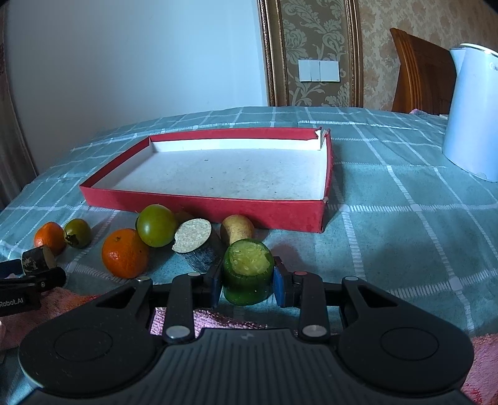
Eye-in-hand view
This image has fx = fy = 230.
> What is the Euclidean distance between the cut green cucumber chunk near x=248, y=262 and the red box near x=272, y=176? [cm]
Approximately 18.0 cm.
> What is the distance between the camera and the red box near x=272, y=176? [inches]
Approximately 11.5 in.
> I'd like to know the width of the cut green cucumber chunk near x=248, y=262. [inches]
Approximately 1.1 in.
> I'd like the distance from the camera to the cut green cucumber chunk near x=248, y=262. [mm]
Approximately 130 mm.
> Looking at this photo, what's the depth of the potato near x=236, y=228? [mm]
Approximately 187 mm.
